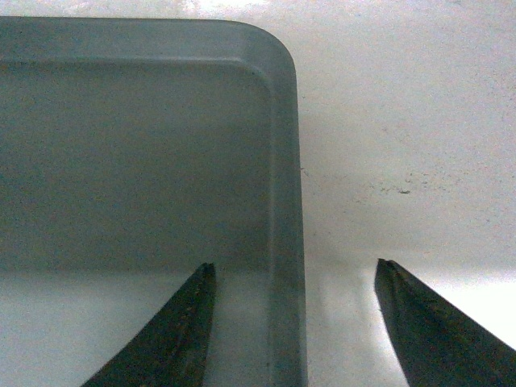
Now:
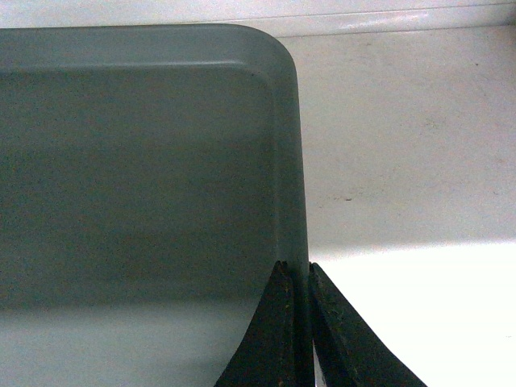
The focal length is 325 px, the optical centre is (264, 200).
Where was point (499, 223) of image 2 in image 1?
out of view
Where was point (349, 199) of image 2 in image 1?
[406, 191]
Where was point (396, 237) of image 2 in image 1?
[485, 257]
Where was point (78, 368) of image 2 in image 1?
out of view
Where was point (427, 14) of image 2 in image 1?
out of view
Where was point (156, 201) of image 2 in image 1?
out of view
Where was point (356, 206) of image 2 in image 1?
[418, 203]
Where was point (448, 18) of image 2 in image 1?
out of view
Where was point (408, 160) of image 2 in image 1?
[495, 138]
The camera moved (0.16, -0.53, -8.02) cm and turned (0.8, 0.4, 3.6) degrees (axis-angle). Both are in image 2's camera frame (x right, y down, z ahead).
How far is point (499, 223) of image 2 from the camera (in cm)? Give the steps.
Match in image 1: out of view, so can't triangulate
Depth ≈ 20.5 cm
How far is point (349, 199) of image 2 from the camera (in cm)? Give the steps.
Match in image 1: (406, 191)
Lens distortion: small
With the camera's turn undone = (406, 191) rotated by (-0.8, -0.4, -3.6) degrees = (403, 187)
Shift in x = 403 - 349 = 54 px
Pixels from centre = 403 - 264 = 139 px
Depth = (focal length * move right - pixels from centre * move ahead) / shift = (325 * 0.16 - 139 * (-8.02)) / 54 = (52 - (-1114.78)) / 54 = 1166.78 / 54 = 21.6 cm
